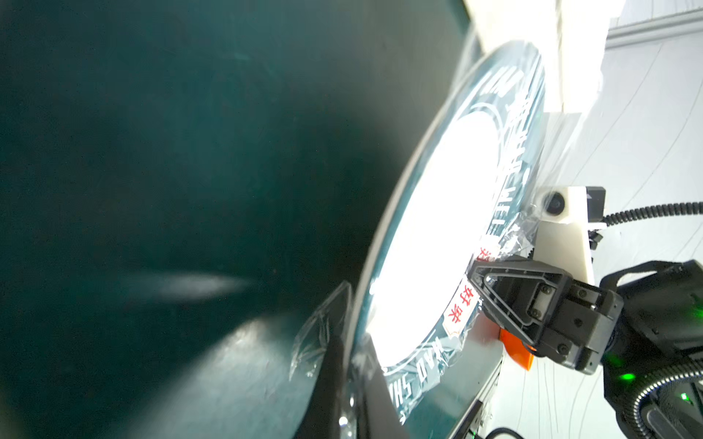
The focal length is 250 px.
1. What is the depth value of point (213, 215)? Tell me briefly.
Approximately 0.079 m.
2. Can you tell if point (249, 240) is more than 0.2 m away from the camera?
No.
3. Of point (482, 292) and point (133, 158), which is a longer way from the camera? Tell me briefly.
Point (482, 292) is more distant.
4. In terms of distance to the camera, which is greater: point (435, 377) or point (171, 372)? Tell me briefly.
Point (435, 377), by depth.
